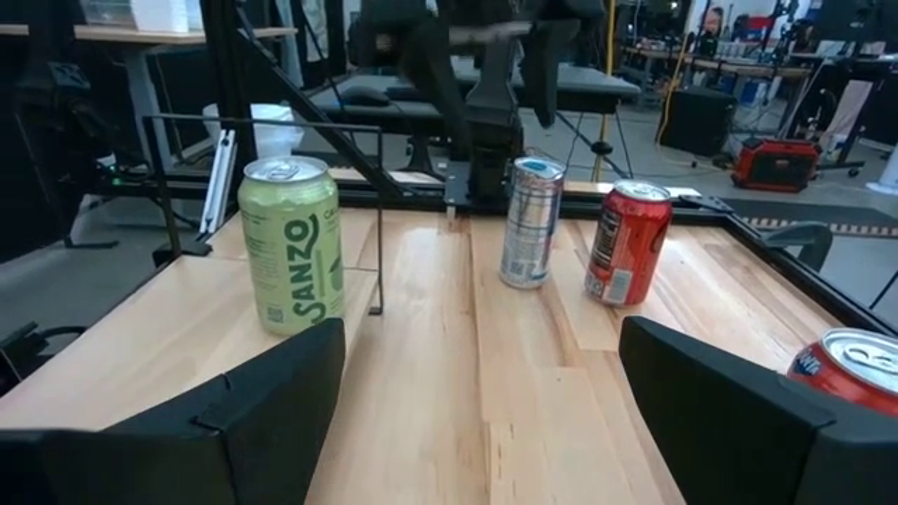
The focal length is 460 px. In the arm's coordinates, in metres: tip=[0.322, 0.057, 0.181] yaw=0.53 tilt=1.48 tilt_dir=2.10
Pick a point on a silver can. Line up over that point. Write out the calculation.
Silver can: pixel (532, 222)
Spot straight below the gripper: below the image
Offset right in the image ≈ 0.082 m
Offset up in the image ≈ 0.346 m
Image right, in the arm's axes = (cos(yaw), sin(yaw)) = (cos(0.53), sin(0.53)) = (0.863, 0.506)
Image up, in the arm's axes = (-sin(yaw), cos(yaw)) = (-0.506, 0.863)
Move = offset right * image right + offset up * image up = 0.082 * (0.863, 0.506) + 0.346 * (-0.506, 0.863) = (-0.104, 0.340) m
New position = tip + move = (0.322, 0.057) + (-0.104, 0.340) = (0.218, 0.397) m
Length of the move = sqrt((-0.104)^2 + 0.340^2) = 0.356 m
Lined up before moving (within 0.02 m)? 0.356 >= 0.02, so no
